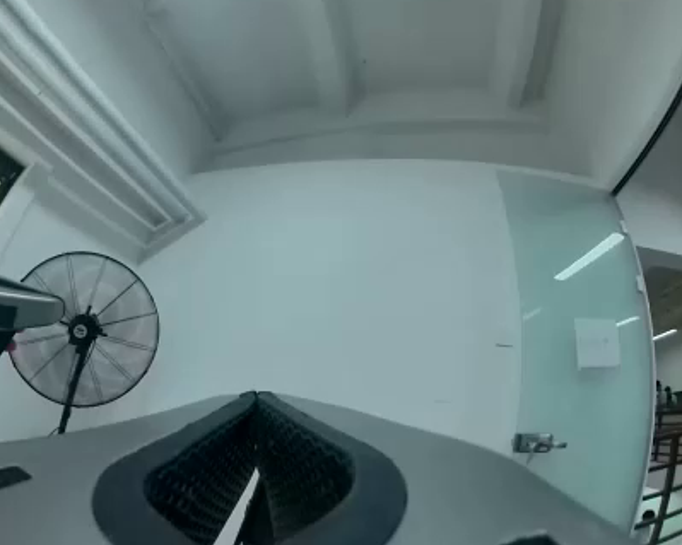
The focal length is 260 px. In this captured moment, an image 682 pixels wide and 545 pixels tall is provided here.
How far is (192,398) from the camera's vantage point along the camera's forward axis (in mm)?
1192

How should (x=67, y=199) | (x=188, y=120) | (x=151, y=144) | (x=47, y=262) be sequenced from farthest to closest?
(x=188, y=120)
(x=151, y=144)
(x=67, y=199)
(x=47, y=262)

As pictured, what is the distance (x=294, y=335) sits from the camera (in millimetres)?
1305

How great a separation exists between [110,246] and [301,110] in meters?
2.12

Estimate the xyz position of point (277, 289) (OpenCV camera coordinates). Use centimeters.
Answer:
(-34.9, 9.7, 142.2)

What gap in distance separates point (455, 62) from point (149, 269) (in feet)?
9.78

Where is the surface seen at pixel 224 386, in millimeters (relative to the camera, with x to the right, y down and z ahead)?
(-590, 624, 1215)

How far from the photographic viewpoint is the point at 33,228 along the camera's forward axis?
2.930 ft

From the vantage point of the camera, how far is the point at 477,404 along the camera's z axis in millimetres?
1106

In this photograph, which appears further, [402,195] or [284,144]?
[284,144]

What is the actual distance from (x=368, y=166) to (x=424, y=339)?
113.0 centimetres

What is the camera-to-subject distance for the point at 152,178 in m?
1.29

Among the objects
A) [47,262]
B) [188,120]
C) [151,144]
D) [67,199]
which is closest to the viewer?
[47,262]

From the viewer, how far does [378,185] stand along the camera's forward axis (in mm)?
1638

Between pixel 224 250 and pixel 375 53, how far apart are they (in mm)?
1984

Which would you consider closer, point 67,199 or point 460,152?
point 67,199

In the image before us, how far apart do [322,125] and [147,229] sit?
5.786 ft

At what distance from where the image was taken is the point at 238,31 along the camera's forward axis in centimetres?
149.9

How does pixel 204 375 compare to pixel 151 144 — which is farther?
pixel 151 144

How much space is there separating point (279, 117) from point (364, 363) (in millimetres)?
2290

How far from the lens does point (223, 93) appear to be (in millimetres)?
2008

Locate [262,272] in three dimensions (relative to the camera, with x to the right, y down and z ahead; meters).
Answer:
(-0.457, 0.000, 1.474)

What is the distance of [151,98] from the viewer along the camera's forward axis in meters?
1.49
